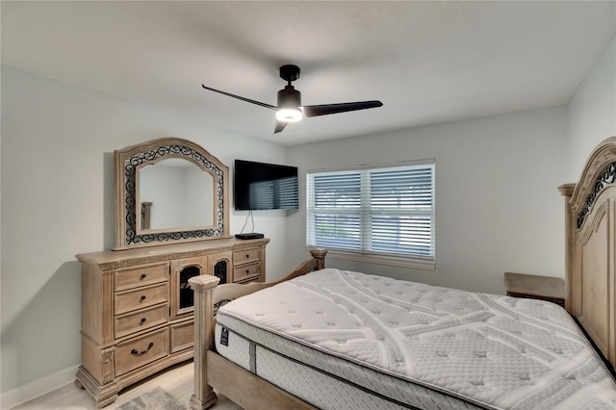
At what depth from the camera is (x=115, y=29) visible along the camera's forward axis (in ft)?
4.82

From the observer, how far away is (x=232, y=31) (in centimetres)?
148

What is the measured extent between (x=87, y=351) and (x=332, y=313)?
1.97 meters

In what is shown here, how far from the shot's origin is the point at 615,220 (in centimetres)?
119

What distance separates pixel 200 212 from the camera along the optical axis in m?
3.07

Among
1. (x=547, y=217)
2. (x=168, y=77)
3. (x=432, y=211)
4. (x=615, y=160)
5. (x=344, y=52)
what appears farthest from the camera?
(x=432, y=211)

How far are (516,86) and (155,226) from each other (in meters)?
3.35

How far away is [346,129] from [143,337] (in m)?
2.94

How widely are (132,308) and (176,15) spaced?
204cm

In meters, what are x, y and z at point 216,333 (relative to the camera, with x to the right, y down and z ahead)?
(-0.63, 0.88, 1.89)

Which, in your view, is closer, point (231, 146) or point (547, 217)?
point (547, 217)

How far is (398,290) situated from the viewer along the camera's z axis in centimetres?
224

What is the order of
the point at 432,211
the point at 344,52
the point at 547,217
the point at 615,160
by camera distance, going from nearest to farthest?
the point at 615,160 → the point at 344,52 → the point at 547,217 → the point at 432,211

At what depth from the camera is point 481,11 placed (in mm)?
1326

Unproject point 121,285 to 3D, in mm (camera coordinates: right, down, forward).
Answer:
(-1408, 608, 2080)

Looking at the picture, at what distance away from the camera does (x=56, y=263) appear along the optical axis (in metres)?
2.12

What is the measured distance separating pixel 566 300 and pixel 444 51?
5.98 feet

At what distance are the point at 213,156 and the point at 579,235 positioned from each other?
3.21 metres

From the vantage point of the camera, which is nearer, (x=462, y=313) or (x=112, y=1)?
(x=112, y=1)

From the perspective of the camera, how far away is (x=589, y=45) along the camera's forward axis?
5.30ft

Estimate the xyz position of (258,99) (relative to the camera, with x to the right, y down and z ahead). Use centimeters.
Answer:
(-43, -92, 240)

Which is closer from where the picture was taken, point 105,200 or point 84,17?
point 84,17

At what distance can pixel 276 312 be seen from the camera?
177 centimetres
